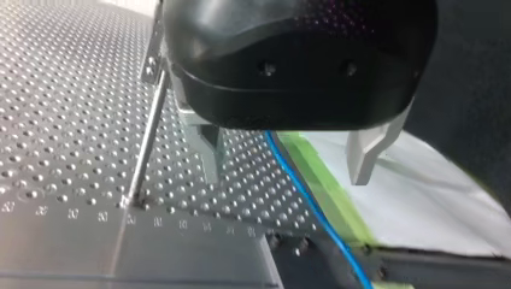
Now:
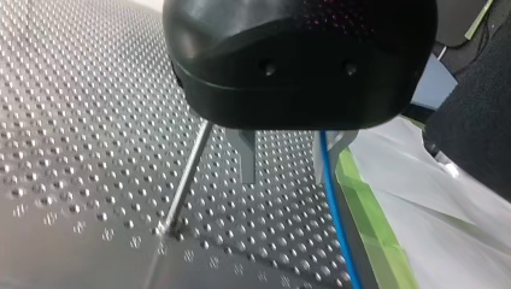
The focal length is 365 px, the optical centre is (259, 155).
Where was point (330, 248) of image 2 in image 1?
[284, 198]
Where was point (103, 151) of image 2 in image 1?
[45, 136]
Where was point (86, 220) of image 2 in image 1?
[47, 204]
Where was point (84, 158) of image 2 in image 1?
[27, 146]
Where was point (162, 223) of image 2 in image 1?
[125, 196]
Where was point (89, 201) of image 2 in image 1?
[45, 185]
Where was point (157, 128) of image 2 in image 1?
[95, 108]
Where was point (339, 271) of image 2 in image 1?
[295, 215]
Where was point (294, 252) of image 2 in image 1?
[254, 205]
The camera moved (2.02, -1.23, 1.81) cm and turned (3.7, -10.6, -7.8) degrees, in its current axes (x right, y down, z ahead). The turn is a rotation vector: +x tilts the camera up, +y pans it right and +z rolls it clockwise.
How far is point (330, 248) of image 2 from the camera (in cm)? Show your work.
Match in image 1: (284, 198)
Lens distortion: small
Corrected for the turn = (284, 198) rotated by (-3.7, 10.6, 7.8) degrees = (346, 232)
Parallax in x = 346 − 330 = 16 px
Pixels from centre = 346 − 259 = 87 px
Depth = (focal length × move right − pixels from centre × move ahead) ÷ parallax = (365 × 2.02 − 87 × 1.81) ÷ 16 = (737.3 − 157.47) ÷ 16 = 579.83 ÷ 16 = 36.2 cm
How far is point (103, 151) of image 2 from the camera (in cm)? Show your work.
Match in image 1: (45, 136)
Lens distortion: small
Corrected for the turn = (45, 136) rotated by (-3.7, 10.6, 7.8) degrees = (131, 138)
Parallax in x = 131 − 103 = 28 px
Pixels from centre = 131 − 259 = -128 px
Depth = (focal length × move right − pixels from centre × move ahead) ÷ parallax = (365 × 2.02 − (-128) × 1.81) ÷ 28 = (737.3 − (-231.68)) ÷ 28 = 968.98 ÷ 28 = 34.6 cm
